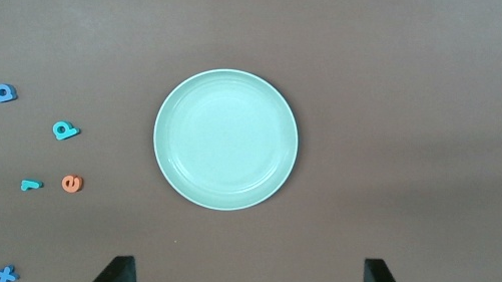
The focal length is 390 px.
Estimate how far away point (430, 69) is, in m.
0.548
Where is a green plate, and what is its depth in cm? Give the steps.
Pixel: (226, 139)
Edges: (154, 139), (297, 139)
Span in the image = 297 - 154 = 143 px
Actual span ~ 19.7 cm
Distance = focal length * actual span / span in the image = 390 * 19.7 / 143 = 53.7 cm
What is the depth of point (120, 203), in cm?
57.6
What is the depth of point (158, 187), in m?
0.572
